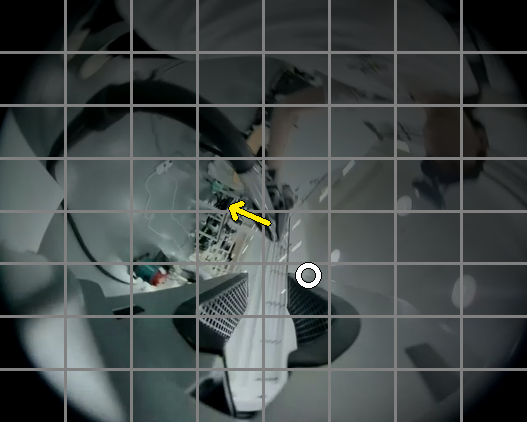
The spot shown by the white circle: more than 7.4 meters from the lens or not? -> No.
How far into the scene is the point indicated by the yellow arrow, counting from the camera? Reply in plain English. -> Its depth is about 2.85 meters.
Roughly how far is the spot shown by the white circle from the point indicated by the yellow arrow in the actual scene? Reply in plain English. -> approx 4.88 meters
